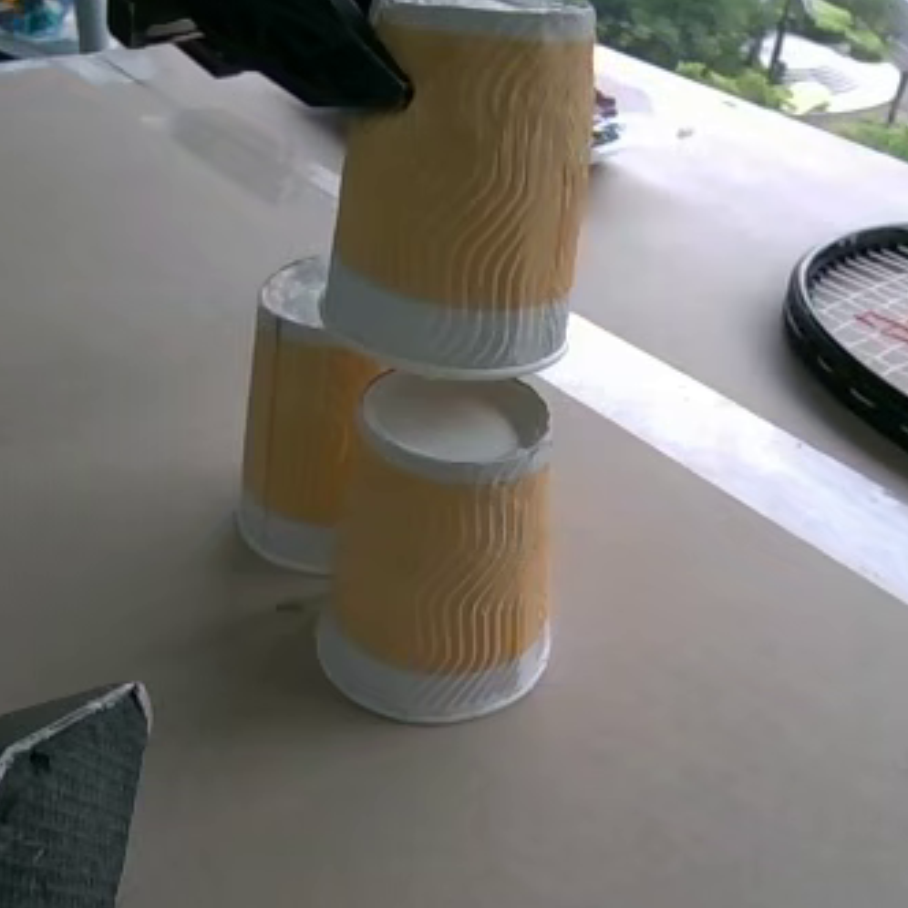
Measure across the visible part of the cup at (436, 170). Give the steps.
True size ≈ 5.8 cm
Edge pixels: (345, 157), (583, 193)
Size in the image = √((583 − 345)² + (193 − 157)²) = 241 px
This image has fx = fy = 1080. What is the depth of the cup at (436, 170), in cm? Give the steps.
Distance = focal length × true size / size in the image = 1080 × 5.8 / 241 = 26.0 cm
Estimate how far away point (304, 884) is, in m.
0.261
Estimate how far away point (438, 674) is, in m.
0.293
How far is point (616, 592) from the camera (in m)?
0.351
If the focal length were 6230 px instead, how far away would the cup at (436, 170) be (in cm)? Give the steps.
Distance = focal length × true size / size in the image = 6230 × 5.8 / 241 = 149.9 cm
